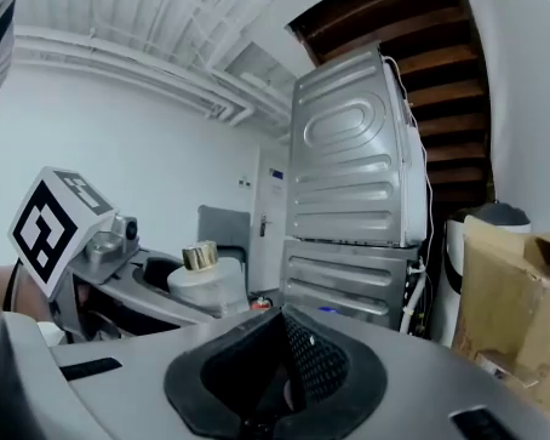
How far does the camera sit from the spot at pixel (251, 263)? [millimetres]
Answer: 2378 mm
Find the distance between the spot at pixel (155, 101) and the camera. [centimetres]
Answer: 154.0 cm
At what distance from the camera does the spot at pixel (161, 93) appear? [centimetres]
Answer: 156.9 cm
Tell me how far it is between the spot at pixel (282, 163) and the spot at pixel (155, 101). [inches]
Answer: 75.4 in
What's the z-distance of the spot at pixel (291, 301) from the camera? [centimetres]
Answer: 72.8 cm
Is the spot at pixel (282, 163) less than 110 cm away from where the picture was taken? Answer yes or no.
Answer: No
